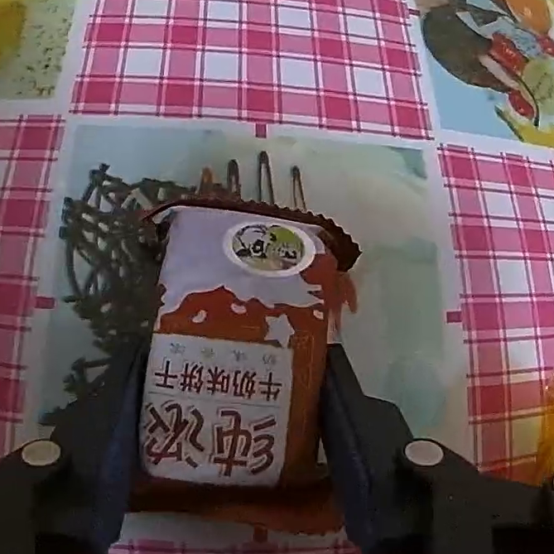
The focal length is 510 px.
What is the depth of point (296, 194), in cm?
15.2
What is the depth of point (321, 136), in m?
0.161
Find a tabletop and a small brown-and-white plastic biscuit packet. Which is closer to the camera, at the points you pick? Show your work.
Tabletop: pixel (253, 8), depth ≈ 17.7 cm
Small brown-and-white plastic biscuit packet: pixel (238, 348), depth ≈ 10.6 cm
Comparison: 10.6 < 17.7
Closer to the camera: small brown-and-white plastic biscuit packet
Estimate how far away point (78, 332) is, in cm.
12.9
